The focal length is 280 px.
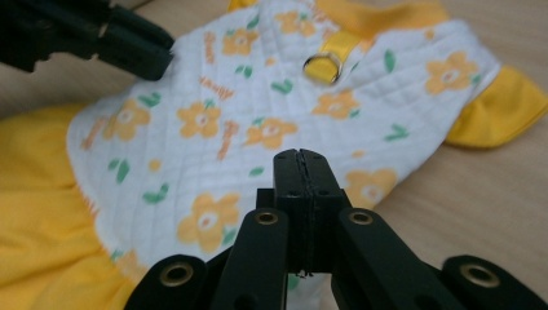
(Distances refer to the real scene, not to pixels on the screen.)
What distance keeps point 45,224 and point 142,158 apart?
58mm

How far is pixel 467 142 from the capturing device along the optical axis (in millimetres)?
154

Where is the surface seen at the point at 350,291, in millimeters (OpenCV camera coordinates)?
(18, 32, 66)

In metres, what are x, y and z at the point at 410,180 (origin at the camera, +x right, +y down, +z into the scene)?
(0.072, 0.014, 0.148)

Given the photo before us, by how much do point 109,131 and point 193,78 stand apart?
0.207 feet

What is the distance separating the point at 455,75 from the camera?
0.522ft

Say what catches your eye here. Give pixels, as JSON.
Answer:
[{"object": "small metal ring", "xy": [322, 66]}]

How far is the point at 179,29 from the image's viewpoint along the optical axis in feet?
0.844

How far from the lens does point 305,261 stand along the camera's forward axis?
0.080m

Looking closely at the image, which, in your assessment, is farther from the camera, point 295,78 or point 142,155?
point 295,78

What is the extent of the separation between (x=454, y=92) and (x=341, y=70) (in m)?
0.065

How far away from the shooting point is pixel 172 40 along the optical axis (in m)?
0.195

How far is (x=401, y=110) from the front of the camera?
0.162 m

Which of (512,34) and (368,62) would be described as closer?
(368,62)

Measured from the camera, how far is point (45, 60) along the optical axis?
0.530ft

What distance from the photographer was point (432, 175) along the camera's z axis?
5.86 inches

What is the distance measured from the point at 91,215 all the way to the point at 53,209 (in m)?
0.021

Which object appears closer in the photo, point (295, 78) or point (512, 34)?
point (295, 78)
